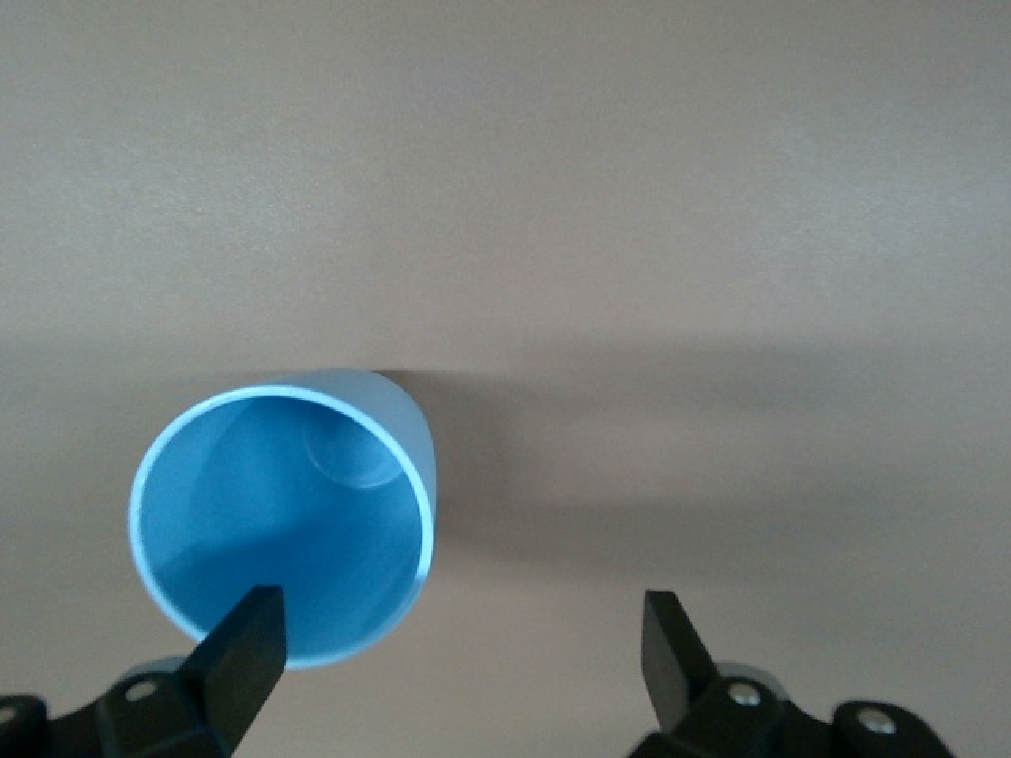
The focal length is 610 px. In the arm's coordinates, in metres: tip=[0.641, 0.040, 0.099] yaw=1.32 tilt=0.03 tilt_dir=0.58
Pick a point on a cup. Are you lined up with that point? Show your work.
Cup: at (293, 482)
Where the gripper would land: (477, 487)
Error right in the picture ≈ -0.074 m
Error up in the picture ≈ 0.009 m
Picture right, in the arm's axes = (cos(yaw), sin(yaw)) = (cos(1.32), sin(1.32)) = (0.248, 0.969)
Picture up, in the arm's axes = (-sin(yaw), cos(yaw)) = (-0.969, 0.248)
Move = error right * picture right + error up * picture up = -0.074 * (0.248, 0.969) + 0.009 * (-0.969, 0.248) = (-0.027, -0.069) m
Goal = tip + move = (0.641, 0.040) + (-0.027, -0.069) = (0.614, -0.029) m
Distance to move = sqrt((-0.027)^2 + (-0.069)^2) = 0.074 m
Lined up (within 0.02 m)? 0.074 >= 0.02, so no
